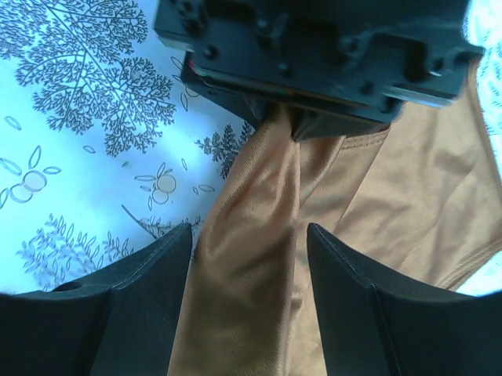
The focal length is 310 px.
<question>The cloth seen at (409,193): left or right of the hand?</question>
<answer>right</answer>
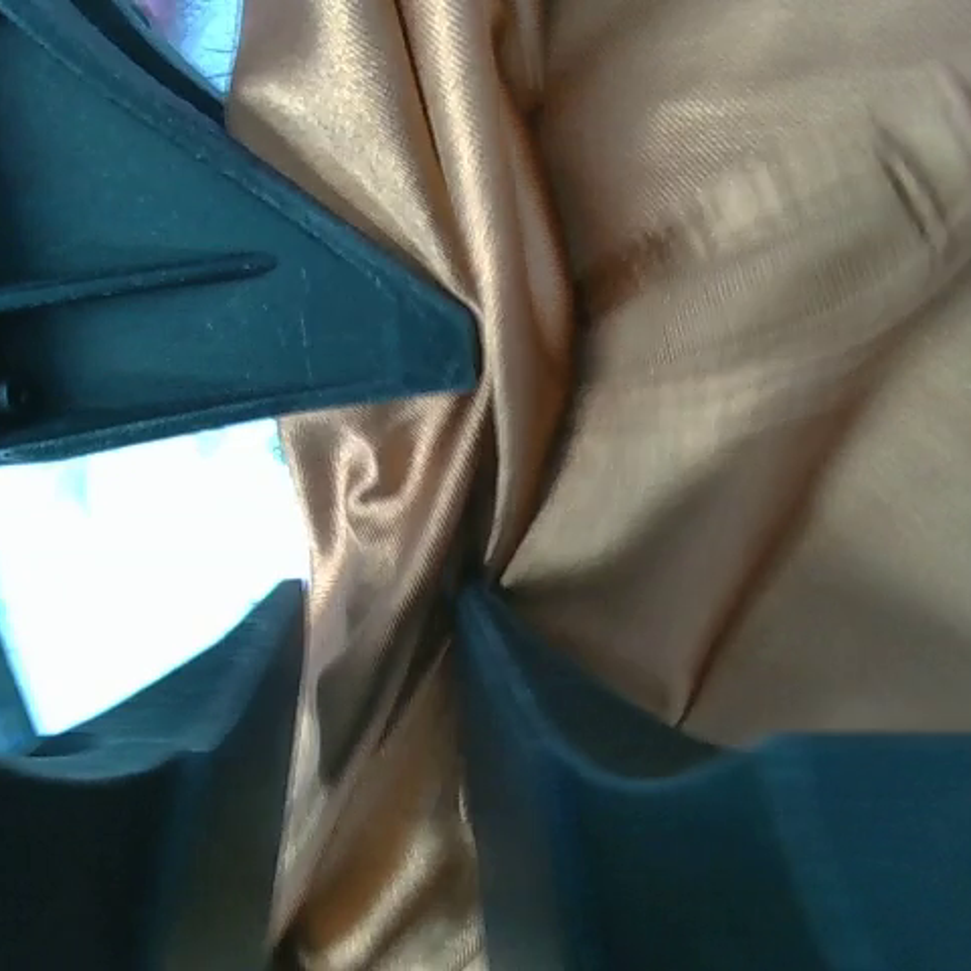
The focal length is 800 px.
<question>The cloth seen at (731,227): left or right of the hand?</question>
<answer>right</answer>
